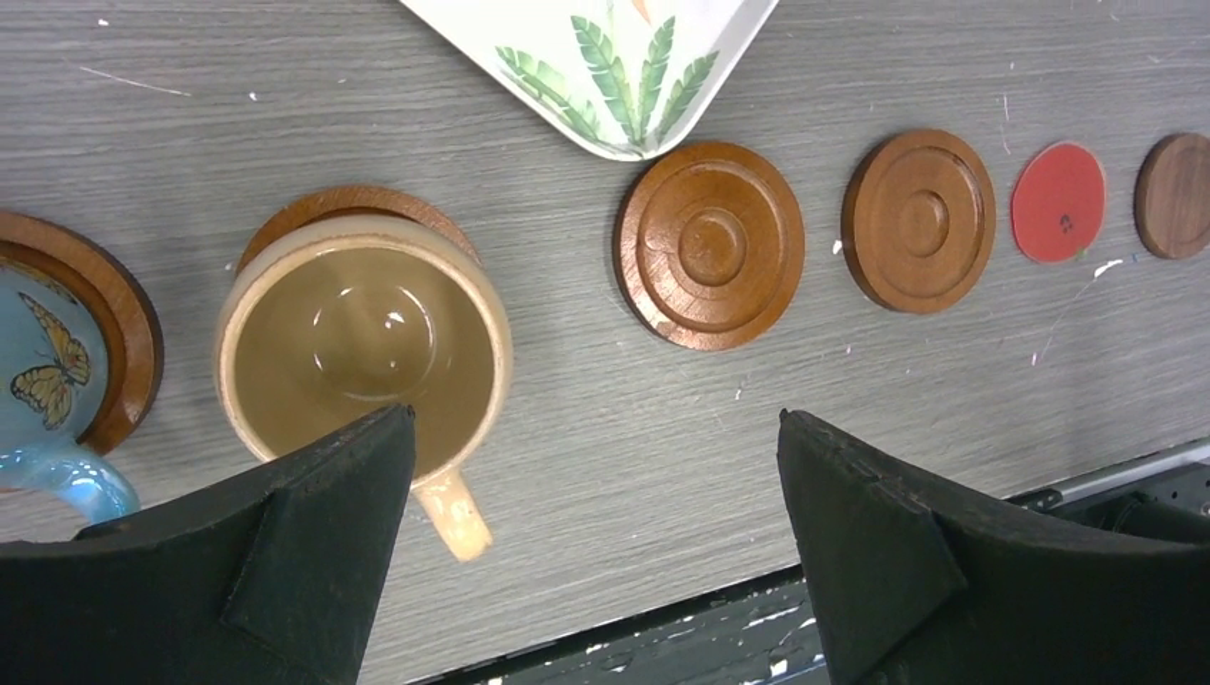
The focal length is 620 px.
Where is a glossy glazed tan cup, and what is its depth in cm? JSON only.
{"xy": [363, 324], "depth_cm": 26.5}
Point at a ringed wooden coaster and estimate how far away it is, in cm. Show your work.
Location: (918, 221)
Edges: (918, 130), (918, 313)
Size in the image = 313 − 130 = 183 px
Actual size ≈ 10.8 cm
Depth = focal length × actual size / size in the image = 620 × 10.8 / 183 = 36.6 cm
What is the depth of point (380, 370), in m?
0.27
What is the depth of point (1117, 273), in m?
0.44
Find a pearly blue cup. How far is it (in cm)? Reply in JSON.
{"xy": [52, 343], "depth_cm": 20.3}
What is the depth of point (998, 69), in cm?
38.3
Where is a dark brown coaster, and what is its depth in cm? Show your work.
Location: (1173, 177)
Edges: (1172, 136), (1172, 259)
Size in the image = 259 − 136 = 123 px
Actual size ≈ 8.7 cm
Depth = focal length × actual size / size in the image = 620 × 8.7 / 123 = 43.9 cm
